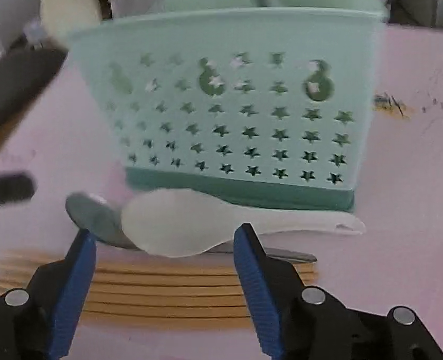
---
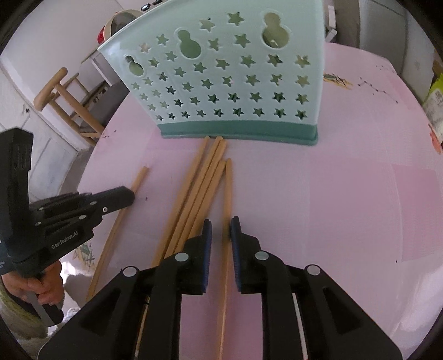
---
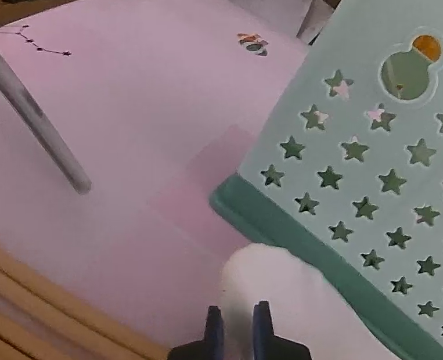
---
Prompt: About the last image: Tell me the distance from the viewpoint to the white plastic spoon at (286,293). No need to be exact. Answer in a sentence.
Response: I'd say 138 mm.

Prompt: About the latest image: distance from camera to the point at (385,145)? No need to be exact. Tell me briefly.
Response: Somewhere near 115 mm.

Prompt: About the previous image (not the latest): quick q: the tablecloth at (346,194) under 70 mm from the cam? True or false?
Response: false

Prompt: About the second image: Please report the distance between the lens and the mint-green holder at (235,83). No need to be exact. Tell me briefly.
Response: Maybe 113 mm.

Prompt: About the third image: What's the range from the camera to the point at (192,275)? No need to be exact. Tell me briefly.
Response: Maybe 138 mm.

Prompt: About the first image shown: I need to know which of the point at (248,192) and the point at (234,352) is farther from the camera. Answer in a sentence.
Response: The point at (248,192) is more distant.

